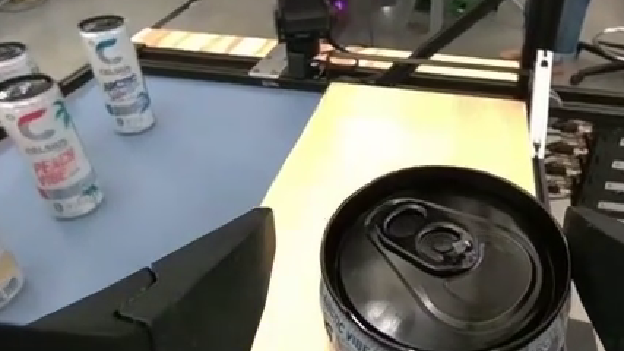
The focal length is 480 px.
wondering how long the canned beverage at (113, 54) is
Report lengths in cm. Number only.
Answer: 16.8
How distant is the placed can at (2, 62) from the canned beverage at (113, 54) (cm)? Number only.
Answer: 12.0
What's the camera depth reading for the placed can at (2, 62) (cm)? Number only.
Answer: 51.5
